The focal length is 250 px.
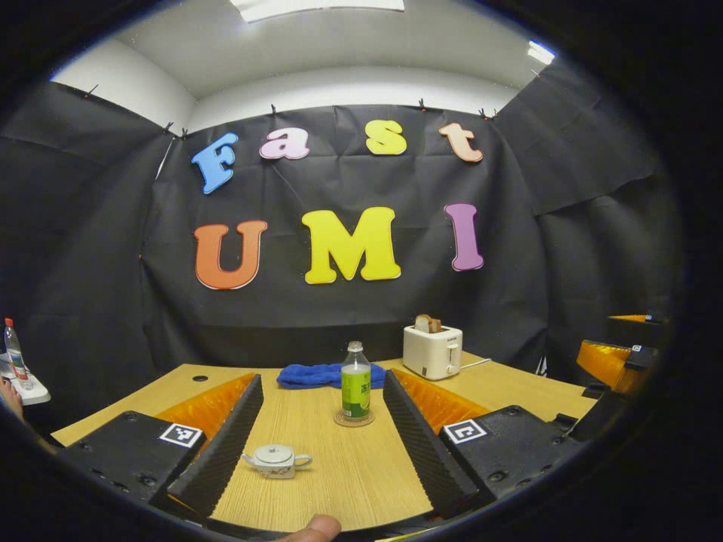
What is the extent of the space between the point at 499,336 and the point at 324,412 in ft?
2.500

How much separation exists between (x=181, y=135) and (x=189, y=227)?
2.751 ft

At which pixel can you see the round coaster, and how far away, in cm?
[353,422], 41.3 cm

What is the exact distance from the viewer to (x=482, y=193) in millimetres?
890

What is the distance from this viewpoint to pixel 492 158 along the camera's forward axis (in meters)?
0.928

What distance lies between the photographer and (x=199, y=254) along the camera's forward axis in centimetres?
77.9

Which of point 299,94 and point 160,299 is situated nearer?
point 160,299

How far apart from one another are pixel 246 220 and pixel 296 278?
0.339 metres

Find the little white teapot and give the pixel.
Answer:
(276, 461)

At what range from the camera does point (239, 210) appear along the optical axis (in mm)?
847

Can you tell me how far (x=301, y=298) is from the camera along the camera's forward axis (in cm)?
78.8

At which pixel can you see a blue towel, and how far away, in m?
[313, 375], 0.637 m

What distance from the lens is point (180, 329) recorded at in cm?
71.4

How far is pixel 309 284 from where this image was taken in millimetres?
803

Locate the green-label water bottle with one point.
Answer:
(355, 389)

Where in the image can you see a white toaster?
(432, 351)

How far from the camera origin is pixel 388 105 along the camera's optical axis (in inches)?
39.99

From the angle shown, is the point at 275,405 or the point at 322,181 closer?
the point at 275,405

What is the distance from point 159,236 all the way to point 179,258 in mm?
168

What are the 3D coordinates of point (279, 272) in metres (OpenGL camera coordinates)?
(-0.285, -0.007, -0.798)

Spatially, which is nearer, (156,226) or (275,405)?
(275,405)

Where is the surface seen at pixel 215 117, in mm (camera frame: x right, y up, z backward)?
(-845, 1114, -989)
